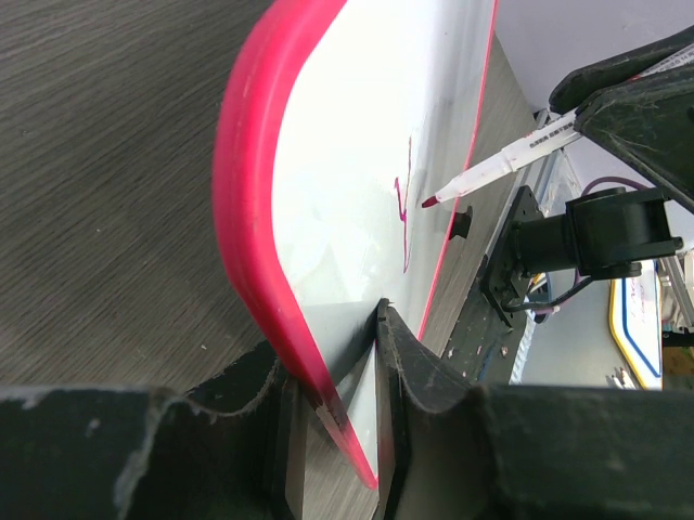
From the viewpoint of this photo, pixel x=398, y=77 is 11.5 cm away.
Depth-wise, of pixel x=646, y=78 and pixel x=51, y=381, the nearer is pixel x=646, y=78.
Measured from the camera, pixel x=670, y=221 is 40.0 cm away.
From the lens, pixel x=280, y=185 is about 6.6 cm away.
Pixel x=238, y=270 lies at roughly 6.4 cm from the camera.
